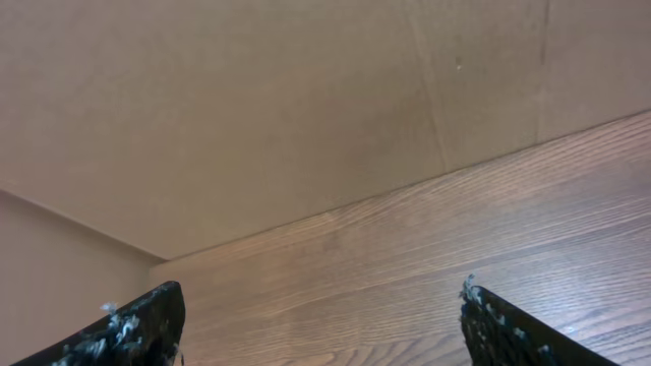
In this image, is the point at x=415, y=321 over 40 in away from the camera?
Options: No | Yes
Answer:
No
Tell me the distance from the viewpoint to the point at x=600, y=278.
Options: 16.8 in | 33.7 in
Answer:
16.8 in
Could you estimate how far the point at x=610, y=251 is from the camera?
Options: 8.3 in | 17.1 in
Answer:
17.1 in
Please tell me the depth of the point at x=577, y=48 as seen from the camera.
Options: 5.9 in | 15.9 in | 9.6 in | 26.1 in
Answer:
15.9 in
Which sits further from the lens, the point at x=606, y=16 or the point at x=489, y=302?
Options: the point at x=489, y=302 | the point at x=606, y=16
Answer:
the point at x=606, y=16
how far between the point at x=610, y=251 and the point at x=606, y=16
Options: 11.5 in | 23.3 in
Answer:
11.5 in
